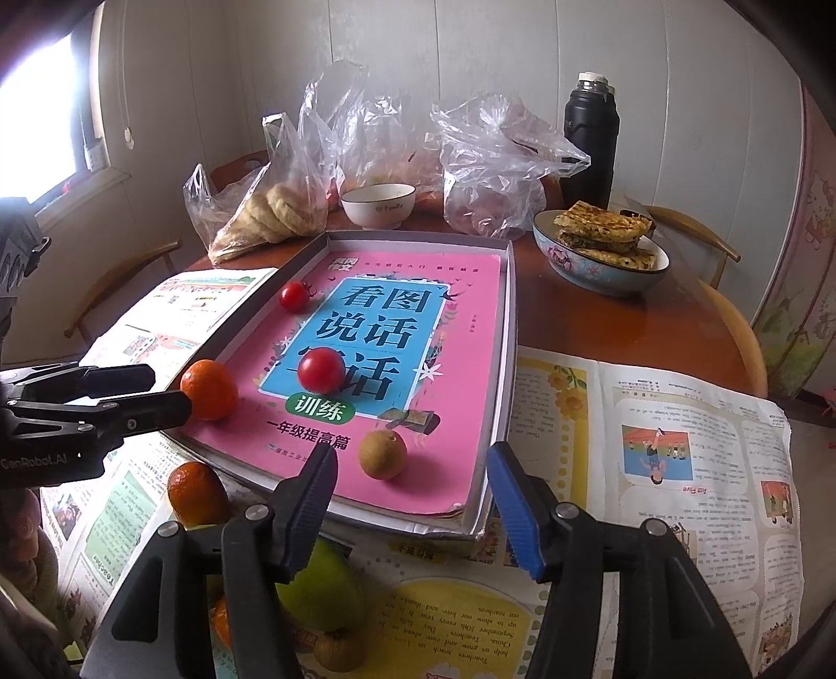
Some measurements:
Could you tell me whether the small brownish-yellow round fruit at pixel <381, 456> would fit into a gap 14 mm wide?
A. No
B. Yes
A.
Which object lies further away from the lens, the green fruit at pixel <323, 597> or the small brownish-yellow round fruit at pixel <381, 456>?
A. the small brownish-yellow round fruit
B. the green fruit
A.
